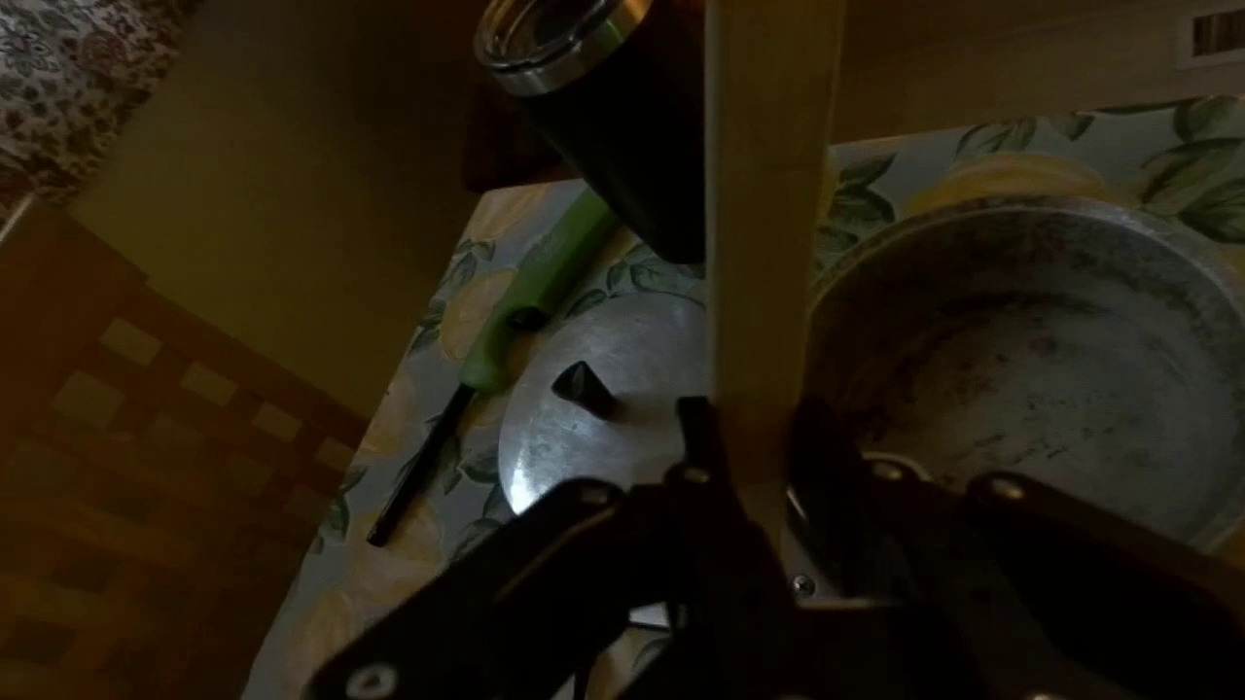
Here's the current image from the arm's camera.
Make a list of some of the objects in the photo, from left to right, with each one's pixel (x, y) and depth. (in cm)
1. floral fabric: [73, 73], 95.9 cm
2. wooden chair: [165, 483], 60.2 cm
3. metal pot lid: [531, 47], 31.2 cm
4. black tumbler: [616, 87], 32.1 cm
5. metal pot lid: [648, 350], 39.3 cm
6. metal pot: [1094, 351], 29.5 cm
7. floral fabric: [1182, 163], 31.7 cm

